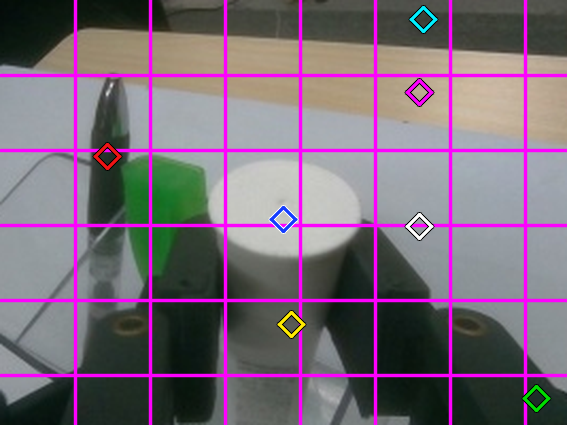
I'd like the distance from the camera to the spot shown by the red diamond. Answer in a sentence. The depth of the spot shown by the red diamond is 12.7 cm.
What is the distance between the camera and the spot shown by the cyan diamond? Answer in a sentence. The spot shown by the cyan diamond appears at a camera distance of 150.8 cm.
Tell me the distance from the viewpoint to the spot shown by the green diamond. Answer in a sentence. The distance from the camera to the spot shown by the green diamond comes out to 5.8 cm.
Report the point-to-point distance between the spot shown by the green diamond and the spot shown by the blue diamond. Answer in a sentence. Measured point to point, the spot shown by the green diamond and the spot shown by the blue diamond are 4.4 cm apart.
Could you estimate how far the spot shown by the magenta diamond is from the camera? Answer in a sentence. The spot shown by the magenta diamond appears at a camera distance of 32.3 cm.
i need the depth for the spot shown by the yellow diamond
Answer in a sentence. From the lens, the spot shown by the yellow diamond is about 8.8 cm away.
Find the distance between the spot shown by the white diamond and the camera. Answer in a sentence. Measured from the camera, the spot shown by the white diamond is 23.4 cm away.
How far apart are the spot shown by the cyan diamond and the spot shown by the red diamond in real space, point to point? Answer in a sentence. Measured point to point, the spot shown by the cyan diamond and the spot shown by the red diamond are 157.6 cm apart.
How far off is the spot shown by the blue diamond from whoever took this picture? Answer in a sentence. Along the camera's viewing axis, the spot shown by the blue diamond is 8.3 cm out.
